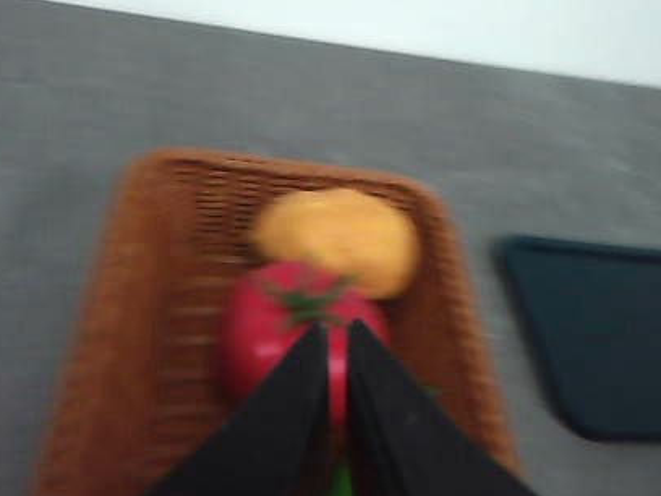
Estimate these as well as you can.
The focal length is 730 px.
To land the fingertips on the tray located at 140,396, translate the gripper 97 mm left, 158 mm down and 190 mm forward.
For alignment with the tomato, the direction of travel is left.
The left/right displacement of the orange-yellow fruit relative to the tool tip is 3 mm right.
